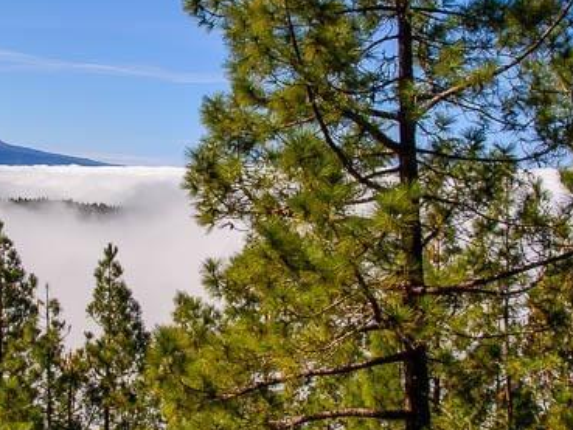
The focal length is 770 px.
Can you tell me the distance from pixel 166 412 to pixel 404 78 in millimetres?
3840

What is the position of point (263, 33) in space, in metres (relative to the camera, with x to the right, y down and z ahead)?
(-0.21, -1.53, 6.47)

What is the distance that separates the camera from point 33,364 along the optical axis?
80.0ft

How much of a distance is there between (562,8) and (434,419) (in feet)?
12.5

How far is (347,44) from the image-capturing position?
673 centimetres

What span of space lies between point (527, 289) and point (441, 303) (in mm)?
916

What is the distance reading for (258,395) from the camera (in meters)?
7.35

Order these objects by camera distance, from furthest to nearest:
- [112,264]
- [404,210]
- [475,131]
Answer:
[112,264], [475,131], [404,210]

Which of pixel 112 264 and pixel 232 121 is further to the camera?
pixel 112 264

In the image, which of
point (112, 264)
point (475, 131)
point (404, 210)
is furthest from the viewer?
point (112, 264)

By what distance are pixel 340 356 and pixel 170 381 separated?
65.3 inches

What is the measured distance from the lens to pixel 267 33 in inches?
255

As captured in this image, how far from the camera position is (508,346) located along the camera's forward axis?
8.11 metres

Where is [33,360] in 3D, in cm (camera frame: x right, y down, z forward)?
(-822, 474, 2420)

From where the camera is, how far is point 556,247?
729cm

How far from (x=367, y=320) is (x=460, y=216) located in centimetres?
135

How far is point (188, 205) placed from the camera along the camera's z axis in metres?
7.62

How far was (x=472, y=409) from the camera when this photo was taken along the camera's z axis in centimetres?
805

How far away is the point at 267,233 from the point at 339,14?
2.10 m

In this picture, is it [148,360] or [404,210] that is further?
[148,360]

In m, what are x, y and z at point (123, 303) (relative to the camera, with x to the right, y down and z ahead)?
(-6.19, 3.35, 28.56)

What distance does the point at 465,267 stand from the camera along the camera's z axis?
6.98 meters

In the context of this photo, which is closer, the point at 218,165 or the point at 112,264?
the point at 218,165
